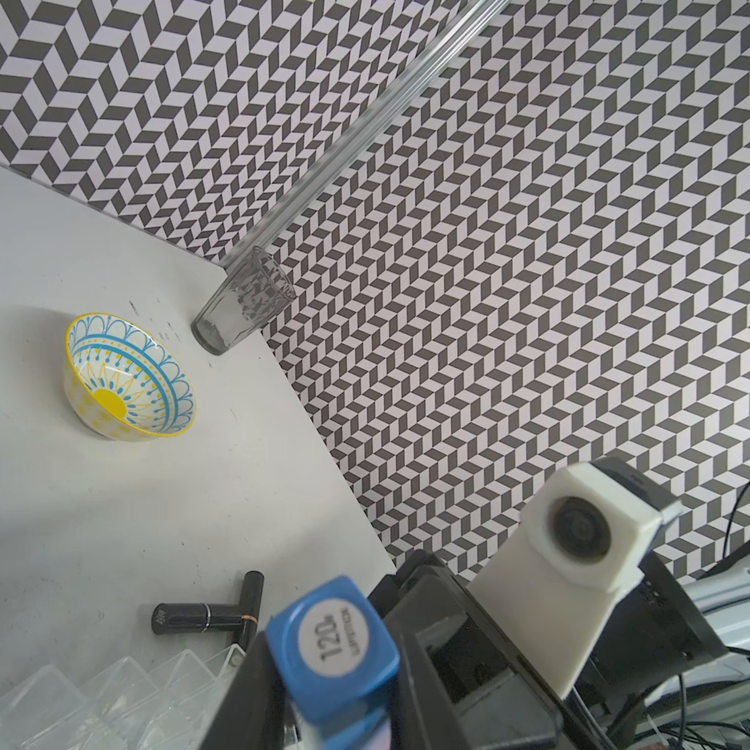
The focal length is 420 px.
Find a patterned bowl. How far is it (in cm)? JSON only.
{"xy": [129, 392], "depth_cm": 40.6}
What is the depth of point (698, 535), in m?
0.60
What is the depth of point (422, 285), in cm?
73.3
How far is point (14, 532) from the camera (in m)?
0.28
